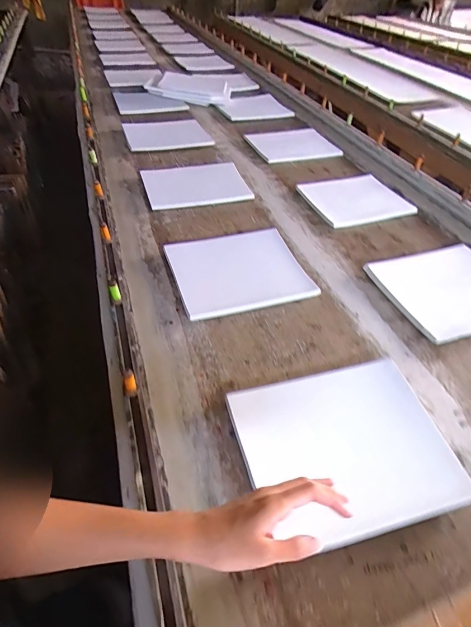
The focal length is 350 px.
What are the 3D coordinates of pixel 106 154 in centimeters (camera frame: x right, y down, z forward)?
(-39.2, -48.4, 107.8)

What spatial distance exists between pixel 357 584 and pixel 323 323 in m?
0.380

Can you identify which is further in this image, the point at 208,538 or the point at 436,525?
the point at 436,525

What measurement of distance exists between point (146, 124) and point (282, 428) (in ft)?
3.993

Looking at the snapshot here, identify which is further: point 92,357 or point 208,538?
point 92,357

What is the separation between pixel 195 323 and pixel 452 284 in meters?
0.522

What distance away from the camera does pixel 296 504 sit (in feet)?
1.023

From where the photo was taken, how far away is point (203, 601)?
1.205 feet

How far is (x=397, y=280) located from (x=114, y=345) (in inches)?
22.05

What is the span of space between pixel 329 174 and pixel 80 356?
4.664 ft

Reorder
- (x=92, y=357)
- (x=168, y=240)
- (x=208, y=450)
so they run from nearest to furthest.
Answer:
(x=208, y=450), (x=168, y=240), (x=92, y=357)

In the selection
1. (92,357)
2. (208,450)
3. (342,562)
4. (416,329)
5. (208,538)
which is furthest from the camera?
(92,357)

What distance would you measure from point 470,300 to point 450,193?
39.6cm

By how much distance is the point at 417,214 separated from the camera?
925mm

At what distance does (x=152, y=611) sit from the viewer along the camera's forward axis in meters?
0.337

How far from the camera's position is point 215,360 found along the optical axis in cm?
58.3

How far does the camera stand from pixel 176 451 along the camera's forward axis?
0.480 meters

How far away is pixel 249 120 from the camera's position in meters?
1.412

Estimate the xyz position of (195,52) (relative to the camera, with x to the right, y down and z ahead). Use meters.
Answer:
(-0.260, -1.702, 2.305)

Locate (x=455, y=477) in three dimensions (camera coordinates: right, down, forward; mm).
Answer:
(273, 204, 439)

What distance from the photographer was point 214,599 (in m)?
0.368

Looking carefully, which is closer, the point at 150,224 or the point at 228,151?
the point at 150,224

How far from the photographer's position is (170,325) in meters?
0.626
